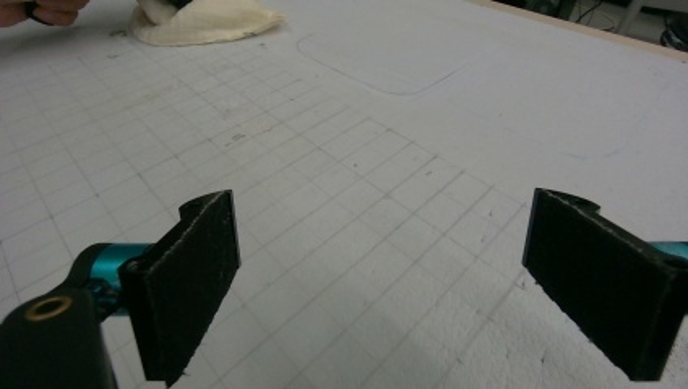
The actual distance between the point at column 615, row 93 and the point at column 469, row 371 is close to 0.260m.
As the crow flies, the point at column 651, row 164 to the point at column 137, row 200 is 0.308m.
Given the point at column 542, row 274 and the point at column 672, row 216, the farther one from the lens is the point at column 672, row 216.
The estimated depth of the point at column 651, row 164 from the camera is 0.216m.
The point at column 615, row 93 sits 0.273m from the camera.
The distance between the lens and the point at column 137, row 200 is 0.198m.
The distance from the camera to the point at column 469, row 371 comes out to 0.134m.
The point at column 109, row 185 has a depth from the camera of 0.207m.
